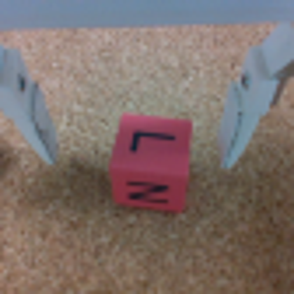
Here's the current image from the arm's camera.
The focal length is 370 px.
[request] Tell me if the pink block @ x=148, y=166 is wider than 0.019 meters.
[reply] yes
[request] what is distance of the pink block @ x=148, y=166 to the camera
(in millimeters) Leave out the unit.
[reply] 161
